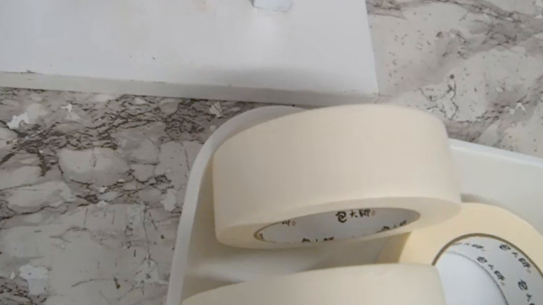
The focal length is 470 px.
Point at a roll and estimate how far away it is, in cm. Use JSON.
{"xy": [345, 174], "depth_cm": 17.8}
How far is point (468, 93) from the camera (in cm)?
35.6
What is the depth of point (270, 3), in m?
0.32
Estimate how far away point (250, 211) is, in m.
0.20
